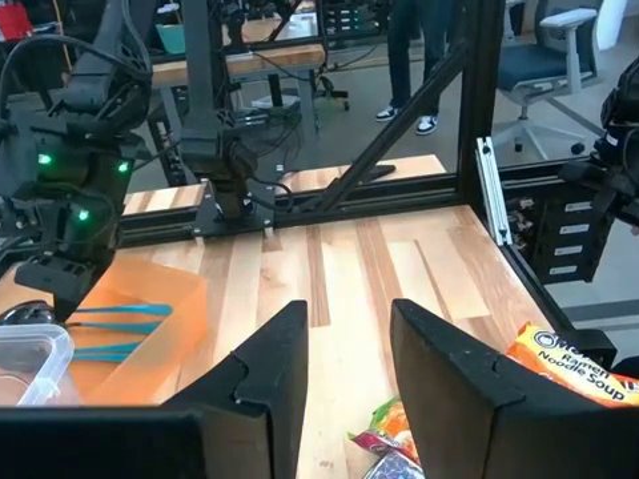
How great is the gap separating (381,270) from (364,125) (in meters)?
2.726

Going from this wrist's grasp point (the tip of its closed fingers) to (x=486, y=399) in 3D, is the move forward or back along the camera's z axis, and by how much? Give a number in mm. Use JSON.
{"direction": "back", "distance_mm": 49}

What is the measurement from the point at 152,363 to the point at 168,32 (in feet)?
6.508

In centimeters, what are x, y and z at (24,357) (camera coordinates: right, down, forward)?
(-22.1, 8.9, 31.7)

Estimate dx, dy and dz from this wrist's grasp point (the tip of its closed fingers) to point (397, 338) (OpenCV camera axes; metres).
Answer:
(0.009, 0.003, -0.011)

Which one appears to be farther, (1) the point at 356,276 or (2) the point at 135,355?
(1) the point at 356,276

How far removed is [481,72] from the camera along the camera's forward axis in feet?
1.858

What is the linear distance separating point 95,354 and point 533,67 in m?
2.637

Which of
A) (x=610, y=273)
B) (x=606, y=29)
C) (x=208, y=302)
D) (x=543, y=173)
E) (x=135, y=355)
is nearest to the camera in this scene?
(x=135, y=355)

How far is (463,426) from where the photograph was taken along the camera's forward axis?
67 millimetres

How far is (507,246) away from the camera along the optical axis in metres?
0.583

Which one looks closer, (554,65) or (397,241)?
(397,241)

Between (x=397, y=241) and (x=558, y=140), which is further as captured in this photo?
(x=558, y=140)

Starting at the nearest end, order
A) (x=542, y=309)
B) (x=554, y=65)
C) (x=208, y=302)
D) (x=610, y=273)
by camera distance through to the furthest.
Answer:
(x=542, y=309)
(x=208, y=302)
(x=610, y=273)
(x=554, y=65)

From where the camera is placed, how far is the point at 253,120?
2.873 meters

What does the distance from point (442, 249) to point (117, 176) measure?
416 millimetres

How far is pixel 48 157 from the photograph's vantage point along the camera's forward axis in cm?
38.1

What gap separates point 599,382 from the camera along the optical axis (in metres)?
0.357

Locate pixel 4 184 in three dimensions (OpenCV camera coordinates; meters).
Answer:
(-0.282, -0.049, 0.380)

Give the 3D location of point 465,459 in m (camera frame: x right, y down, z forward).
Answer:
(0.023, 0.034, 0.066)

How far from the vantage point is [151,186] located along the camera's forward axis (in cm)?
264.9

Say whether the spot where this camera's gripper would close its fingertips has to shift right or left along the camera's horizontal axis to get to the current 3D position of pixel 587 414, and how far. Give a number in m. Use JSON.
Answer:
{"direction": "right", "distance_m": 0.017}

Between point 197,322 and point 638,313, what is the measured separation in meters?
1.730

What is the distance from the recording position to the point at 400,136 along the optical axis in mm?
608

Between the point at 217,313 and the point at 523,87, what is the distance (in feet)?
7.992

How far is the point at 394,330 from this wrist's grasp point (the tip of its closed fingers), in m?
0.013

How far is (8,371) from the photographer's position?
1.064 feet
